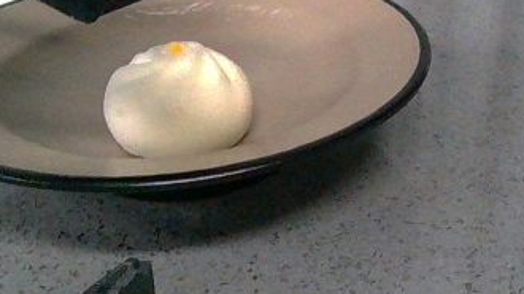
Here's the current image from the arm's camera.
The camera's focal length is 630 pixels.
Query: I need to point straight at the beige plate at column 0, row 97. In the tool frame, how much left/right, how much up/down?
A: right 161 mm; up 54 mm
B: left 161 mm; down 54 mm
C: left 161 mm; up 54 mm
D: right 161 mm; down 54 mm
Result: B
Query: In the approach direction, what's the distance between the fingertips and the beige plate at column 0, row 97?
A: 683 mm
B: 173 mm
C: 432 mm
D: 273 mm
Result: B
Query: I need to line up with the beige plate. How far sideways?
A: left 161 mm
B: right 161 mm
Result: A
